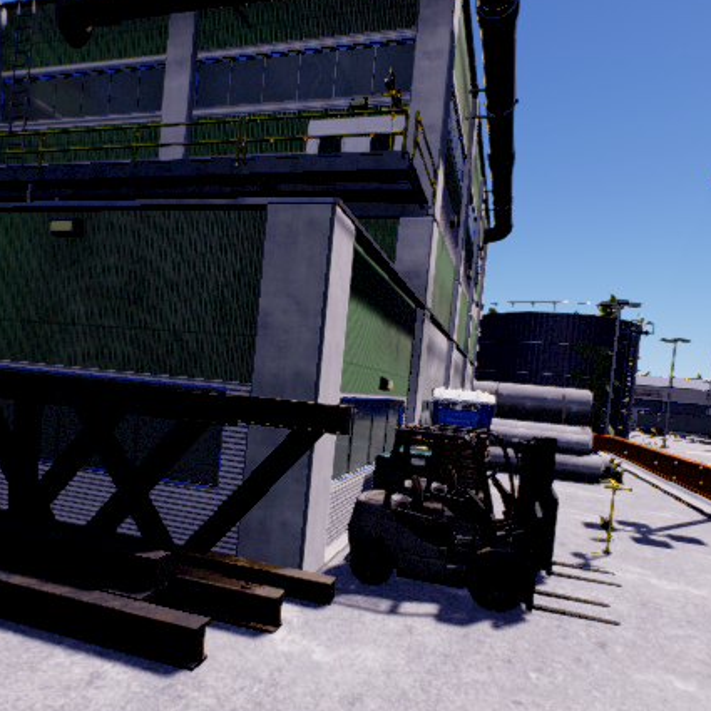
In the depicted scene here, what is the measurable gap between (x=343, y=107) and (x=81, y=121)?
30.8ft

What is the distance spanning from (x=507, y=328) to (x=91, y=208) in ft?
172

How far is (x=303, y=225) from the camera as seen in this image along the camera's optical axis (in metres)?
7.24

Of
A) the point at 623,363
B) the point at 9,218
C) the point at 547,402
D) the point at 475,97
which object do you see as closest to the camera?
the point at 9,218

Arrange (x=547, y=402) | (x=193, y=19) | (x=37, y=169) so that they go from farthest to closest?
(x=547, y=402)
(x=193, y=19)
(x=37, y=169)

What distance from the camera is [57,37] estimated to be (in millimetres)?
19365

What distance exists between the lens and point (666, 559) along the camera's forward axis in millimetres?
10107

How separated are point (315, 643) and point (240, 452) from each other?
2913 mm

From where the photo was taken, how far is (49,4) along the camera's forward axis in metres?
19.6

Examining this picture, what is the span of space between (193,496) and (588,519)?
10167mm

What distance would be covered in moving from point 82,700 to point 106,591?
1.38 meters

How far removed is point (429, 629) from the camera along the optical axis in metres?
5.95

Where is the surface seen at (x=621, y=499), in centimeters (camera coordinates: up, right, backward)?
(-465, 849, -1695)

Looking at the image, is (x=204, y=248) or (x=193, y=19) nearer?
(x=204, y=248)

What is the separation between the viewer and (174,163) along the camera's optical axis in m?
13.7

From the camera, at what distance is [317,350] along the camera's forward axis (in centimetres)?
703

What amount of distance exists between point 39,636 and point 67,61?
66.6ft

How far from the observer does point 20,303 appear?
28.6 ft

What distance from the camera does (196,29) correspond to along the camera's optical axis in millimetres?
17663

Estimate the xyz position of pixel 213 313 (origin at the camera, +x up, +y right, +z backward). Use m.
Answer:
(0.57, -2.05, -7.74)

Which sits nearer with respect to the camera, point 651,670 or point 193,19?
point 651,670

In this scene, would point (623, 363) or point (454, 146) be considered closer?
point (454, 146)

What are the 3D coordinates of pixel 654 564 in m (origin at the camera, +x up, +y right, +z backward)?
(-3.88, 5.51, -9.67)
